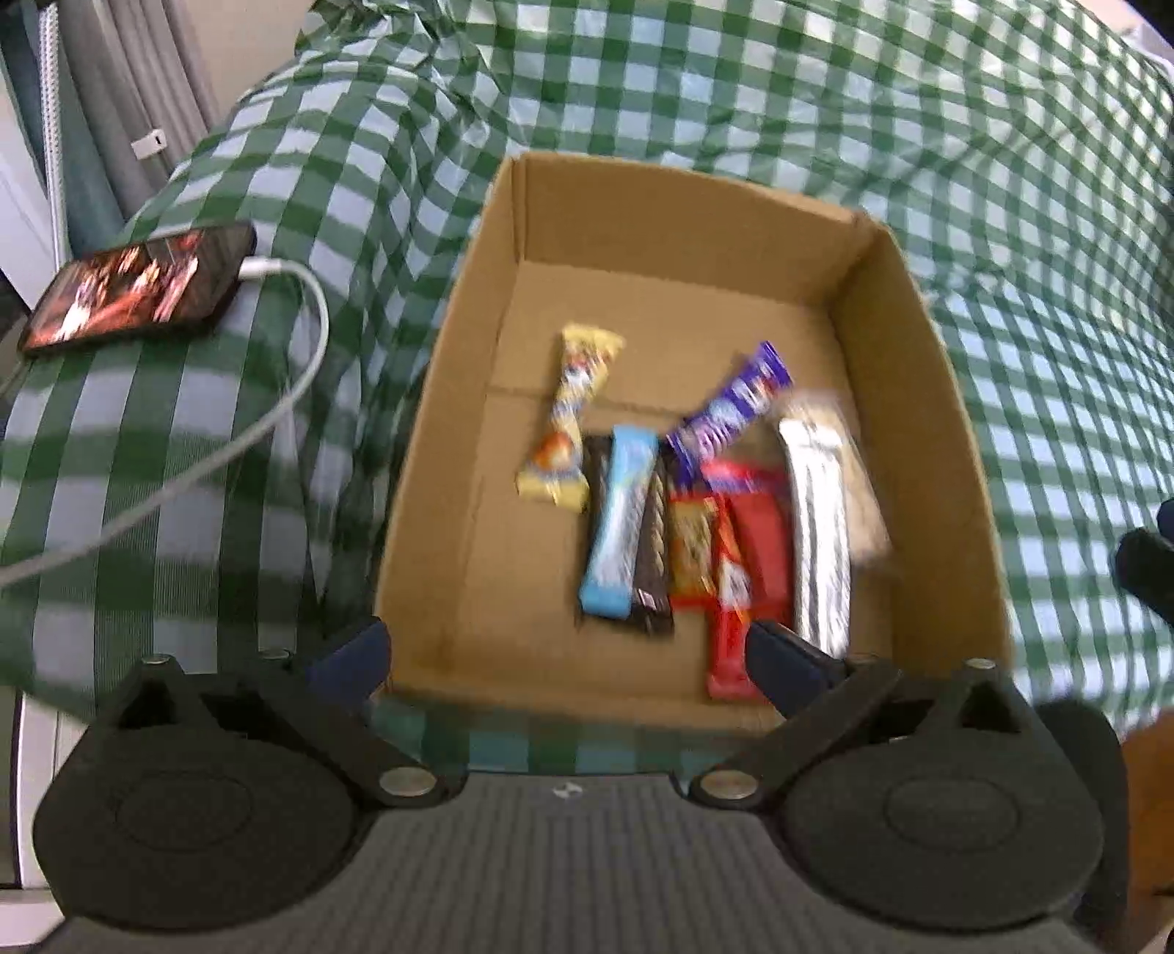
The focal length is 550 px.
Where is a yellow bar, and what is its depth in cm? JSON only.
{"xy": [573, 418], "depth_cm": 31.6}
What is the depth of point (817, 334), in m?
0.393
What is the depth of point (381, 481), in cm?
34.2
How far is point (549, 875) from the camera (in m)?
0.044
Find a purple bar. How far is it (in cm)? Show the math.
Position in the image: (729, 410)
Edge pixels: (708, 400), (742, 433)
Size in the image = sqrt((742 - 708)^2 + (433 - 400)^2) = 47 px
Real size ≈ 3.0 cm
Depth = focal length * real size / size in the image = 550 * 3.0 / 47 = 35.1 cm
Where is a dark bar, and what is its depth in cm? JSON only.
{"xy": [656, 557], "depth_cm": 28.9}
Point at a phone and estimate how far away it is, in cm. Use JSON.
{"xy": [139, 290], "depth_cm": 20.4}
